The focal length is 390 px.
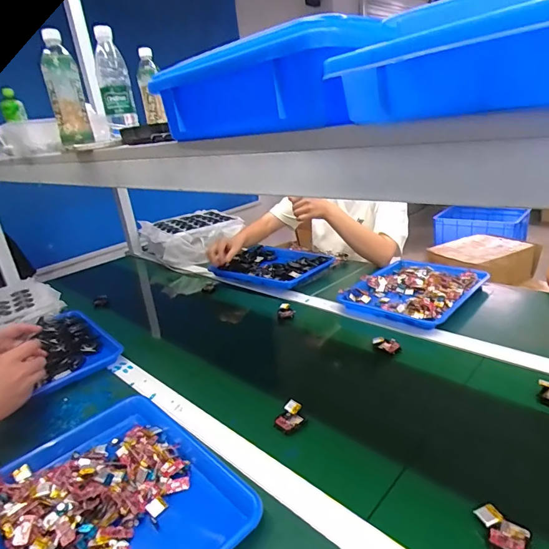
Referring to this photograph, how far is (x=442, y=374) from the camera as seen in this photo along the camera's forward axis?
0.661 metres

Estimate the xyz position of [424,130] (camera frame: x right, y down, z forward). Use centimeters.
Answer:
(9.8, -9.5, 25.9)

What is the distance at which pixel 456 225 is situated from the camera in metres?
2.605

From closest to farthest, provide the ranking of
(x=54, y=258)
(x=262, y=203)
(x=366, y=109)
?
(x=366, y=109) < (x=54, y=258) < (x=262, y=203)

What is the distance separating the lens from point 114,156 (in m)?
0.561

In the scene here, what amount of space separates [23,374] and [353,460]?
0.495 m

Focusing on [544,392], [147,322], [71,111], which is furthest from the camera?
[147,322]

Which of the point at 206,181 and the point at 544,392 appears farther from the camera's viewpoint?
the point at 544,392

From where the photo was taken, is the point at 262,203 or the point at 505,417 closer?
the point at 505,417

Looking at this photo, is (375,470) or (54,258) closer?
(375,470)

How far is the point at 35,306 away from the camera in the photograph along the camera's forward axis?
1.013 metres

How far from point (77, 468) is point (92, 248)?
1.842 metres

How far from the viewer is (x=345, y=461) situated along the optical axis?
519 mm

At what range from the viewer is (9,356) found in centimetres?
59.2

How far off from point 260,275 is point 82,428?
58.6cm

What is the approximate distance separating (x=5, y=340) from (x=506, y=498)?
0.786m

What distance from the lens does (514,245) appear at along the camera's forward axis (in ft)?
7.297

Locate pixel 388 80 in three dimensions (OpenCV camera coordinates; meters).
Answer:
(0.072, -0.121, 0.247)

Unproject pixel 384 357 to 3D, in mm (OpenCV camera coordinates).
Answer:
(204, 153, 730)

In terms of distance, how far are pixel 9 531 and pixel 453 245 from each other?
7.981ft

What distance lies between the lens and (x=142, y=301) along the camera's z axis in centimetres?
158.7

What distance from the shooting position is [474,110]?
0.785ft

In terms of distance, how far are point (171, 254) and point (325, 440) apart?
0.939 metres
